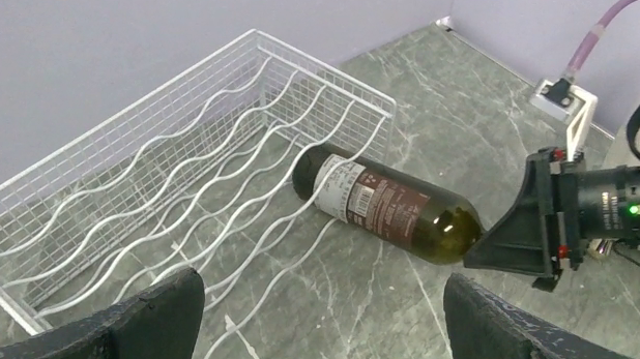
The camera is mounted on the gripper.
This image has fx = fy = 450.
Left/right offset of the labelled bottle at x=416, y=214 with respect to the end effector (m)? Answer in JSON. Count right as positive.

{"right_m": 0.076}

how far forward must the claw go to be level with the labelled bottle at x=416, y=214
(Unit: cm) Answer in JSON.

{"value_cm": 19.8}

